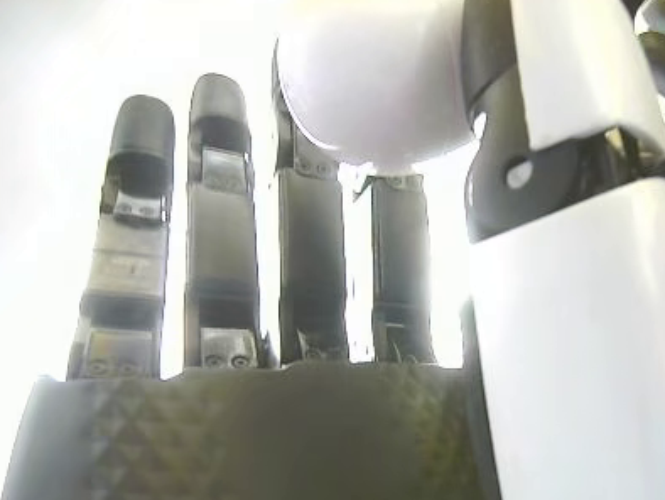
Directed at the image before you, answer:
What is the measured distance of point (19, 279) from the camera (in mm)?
362

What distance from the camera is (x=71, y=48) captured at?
0.34 metres

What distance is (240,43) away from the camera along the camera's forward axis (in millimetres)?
360

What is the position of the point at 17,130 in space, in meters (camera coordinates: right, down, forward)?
(-0.179, -0.067, 0.343)

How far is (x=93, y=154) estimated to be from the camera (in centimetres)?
35.6

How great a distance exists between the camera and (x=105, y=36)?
1.125ft

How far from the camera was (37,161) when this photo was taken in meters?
0.35

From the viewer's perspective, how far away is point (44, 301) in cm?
37.0

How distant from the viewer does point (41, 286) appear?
0.37 metres

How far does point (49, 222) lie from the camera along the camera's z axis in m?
0.36
